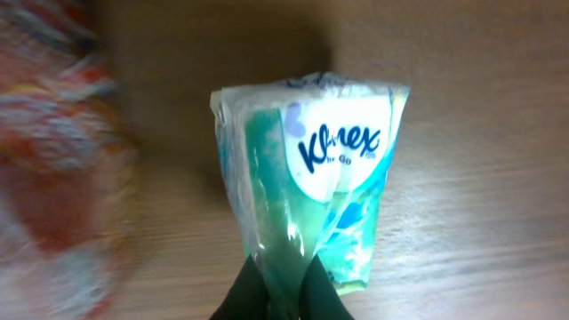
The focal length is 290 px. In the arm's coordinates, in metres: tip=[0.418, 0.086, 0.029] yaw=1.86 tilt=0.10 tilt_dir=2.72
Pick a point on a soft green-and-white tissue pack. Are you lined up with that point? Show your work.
Soft green-and-white tissue pack: at (307, 129)
Spot straight below the gripper: (276, 209)
Offset right in the picture: about 0.005 m
Offset up in the picture: about 0.049 m
Picture right, in the arm's axes = (cos(yaw), sin(yaw)) = (cos(1.86), sin(1.86)) = (-0.285, 0.958)
Picture up, in the arm's axes = (-sin(yaw), cos(yaw)) = (-0.958, -0.285)
Move = offset right * picture right + offset up * picture up = 0.005 * (-0.285, 0.958) + 0.049 * (-0.958, -0.285) = (-0.048, -0.009) m
Goal = tip + move = (0.418, 0.086) + (-0.048, -0.009) = (0.370, 0.077) m
Length of the move = sqrt((-0.048)^2 + (-0.009)^2) = 0.049 m
Lined up (within 0.02 m)? 0.049 >= 0.02, so no
